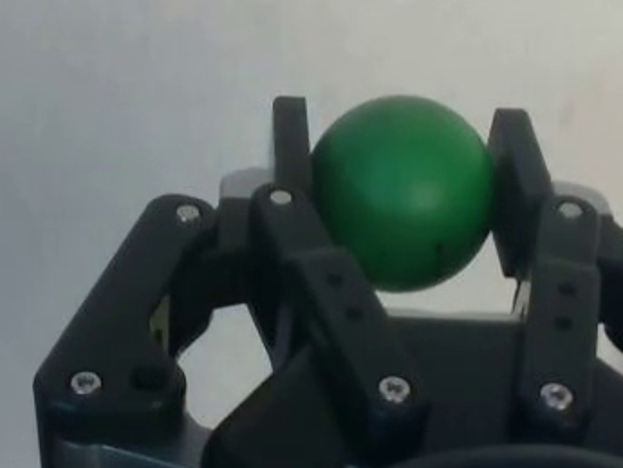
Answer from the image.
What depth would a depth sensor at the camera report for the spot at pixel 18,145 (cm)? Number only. 45.2
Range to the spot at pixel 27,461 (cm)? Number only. 54.7
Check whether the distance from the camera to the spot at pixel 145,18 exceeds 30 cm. yes
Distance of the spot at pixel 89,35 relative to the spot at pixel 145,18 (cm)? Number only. 2.3
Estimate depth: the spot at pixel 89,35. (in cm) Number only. 42.9
